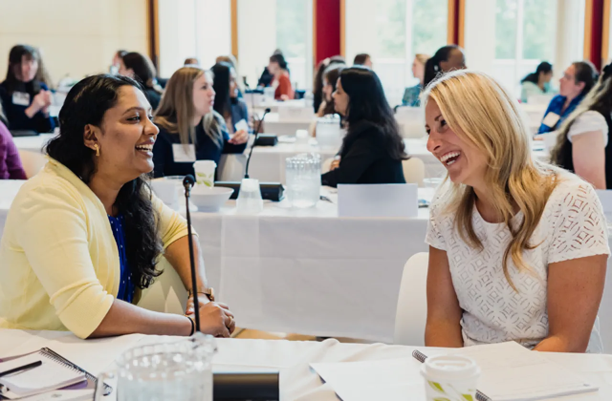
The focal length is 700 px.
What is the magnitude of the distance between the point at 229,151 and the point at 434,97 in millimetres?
2803

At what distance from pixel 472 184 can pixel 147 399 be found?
93 cm

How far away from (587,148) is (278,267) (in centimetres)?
139

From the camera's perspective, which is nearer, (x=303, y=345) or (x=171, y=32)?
(x=303, y=345)

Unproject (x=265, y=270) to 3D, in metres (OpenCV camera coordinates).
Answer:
(-0.16, 0.28, 2.76)

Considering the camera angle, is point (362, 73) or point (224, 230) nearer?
point (224, 230)

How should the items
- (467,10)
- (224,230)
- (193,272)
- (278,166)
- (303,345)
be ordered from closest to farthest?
(193,272) < (303,345) < (224,230) < (278,166) < (467,10)

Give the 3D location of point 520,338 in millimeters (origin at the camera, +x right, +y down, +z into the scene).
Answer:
(475, 306, 1538)

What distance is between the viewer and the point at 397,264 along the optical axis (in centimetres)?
267

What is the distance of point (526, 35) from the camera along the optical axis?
11.2 metres

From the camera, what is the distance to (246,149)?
454 centimetres

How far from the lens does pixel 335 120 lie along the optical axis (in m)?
4.59

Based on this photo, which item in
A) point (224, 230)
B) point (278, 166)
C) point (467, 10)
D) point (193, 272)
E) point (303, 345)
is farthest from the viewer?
point (467, 10)

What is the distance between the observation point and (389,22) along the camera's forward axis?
11.3m

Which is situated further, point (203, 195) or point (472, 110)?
point (203, 195)

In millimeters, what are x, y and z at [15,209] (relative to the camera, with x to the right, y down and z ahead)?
(-626, 19, 1495)

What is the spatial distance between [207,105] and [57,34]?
6.98 m

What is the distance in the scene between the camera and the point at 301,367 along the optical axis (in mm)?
1237

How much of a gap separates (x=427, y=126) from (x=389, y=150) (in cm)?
162

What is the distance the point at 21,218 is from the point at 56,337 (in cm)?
27

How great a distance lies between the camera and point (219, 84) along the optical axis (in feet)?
16.5

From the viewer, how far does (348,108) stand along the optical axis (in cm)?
333

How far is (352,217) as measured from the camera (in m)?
2.64
